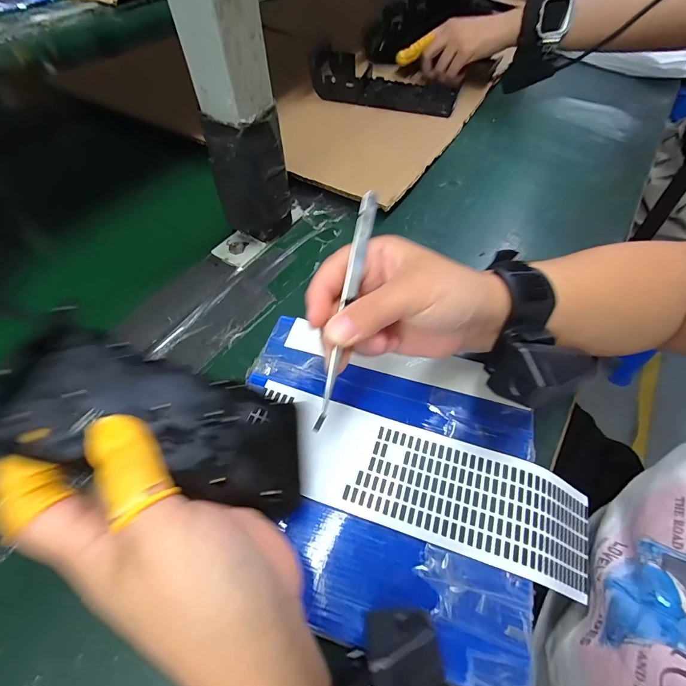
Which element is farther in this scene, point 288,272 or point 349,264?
point 288,272

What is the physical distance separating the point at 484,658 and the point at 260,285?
29.9 cm

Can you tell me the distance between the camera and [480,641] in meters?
0.191

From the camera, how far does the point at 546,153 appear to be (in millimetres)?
473

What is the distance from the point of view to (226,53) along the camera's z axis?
0.750 ft

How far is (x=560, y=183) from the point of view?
45.3 cm

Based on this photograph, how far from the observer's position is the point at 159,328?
30.5cm

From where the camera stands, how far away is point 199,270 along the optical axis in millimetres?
339

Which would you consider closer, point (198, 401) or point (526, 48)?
point (198, 401)

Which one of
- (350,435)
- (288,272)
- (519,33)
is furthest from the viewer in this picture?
(519,33)

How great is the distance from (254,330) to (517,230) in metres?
0.298

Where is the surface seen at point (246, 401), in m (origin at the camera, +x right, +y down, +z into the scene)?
(-0.061, 0.036, 0.226)

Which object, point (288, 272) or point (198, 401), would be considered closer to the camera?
point (198, 401)

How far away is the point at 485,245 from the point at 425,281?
0.224 meters

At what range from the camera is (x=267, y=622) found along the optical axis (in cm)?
12.5

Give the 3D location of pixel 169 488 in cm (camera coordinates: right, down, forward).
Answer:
(-6.3, 5.3, 13.3)

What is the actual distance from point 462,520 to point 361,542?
0.063 metres

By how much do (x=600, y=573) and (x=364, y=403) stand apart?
18.2 cm

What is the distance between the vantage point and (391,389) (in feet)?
0.881

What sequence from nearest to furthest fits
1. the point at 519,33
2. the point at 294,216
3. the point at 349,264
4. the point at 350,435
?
the point at 349,264, the point at 350,435, the point at 294,216, the point at 519,33

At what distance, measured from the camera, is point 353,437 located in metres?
0.244

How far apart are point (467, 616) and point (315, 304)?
18.6 cm

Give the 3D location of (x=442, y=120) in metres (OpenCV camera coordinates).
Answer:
(0.141, -0.318, 0.505)
